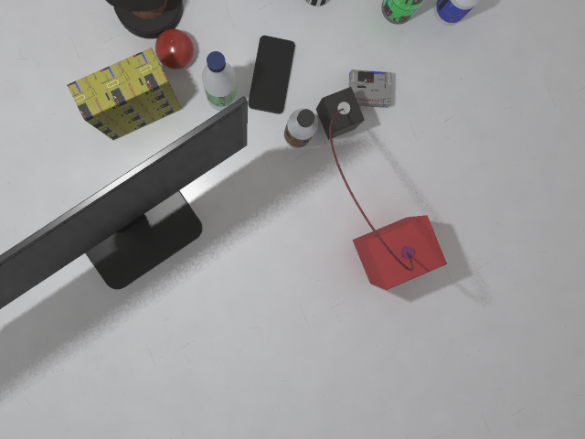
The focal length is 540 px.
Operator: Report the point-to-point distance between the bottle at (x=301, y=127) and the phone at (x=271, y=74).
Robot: 19.5 cm
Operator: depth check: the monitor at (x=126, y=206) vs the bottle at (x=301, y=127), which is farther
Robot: the bottle
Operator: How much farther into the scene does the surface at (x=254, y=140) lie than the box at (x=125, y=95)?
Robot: 21.6 cm
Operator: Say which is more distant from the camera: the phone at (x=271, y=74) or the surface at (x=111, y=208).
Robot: the phone at (x=271, y=74)
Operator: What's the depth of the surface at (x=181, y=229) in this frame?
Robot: 107.3 cm
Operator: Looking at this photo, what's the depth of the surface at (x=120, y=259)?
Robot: 106.2 cm
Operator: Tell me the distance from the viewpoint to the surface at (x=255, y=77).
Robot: 109.6 cm
